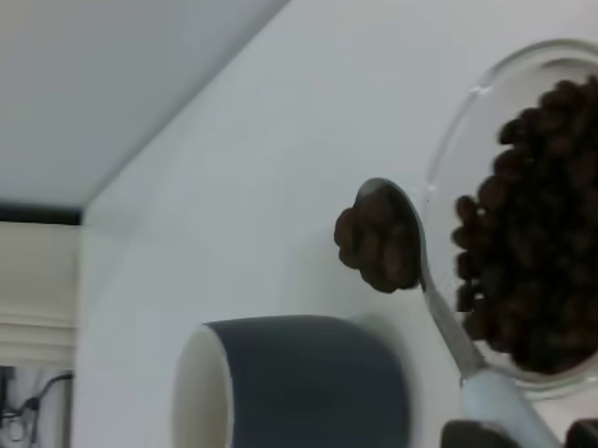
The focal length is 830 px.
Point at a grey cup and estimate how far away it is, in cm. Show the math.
Location: (292, 404)
Edges: (175, 445), (407, 445)
Size in the image = 407 - 175 = 232 px
True size: about 10.6 cm
Depth = focal length * true size / size in the image = 830 * 10.6 / 232 = 37.9 cm
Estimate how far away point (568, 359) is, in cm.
19.9
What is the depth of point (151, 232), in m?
0.73
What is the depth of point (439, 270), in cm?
24.2
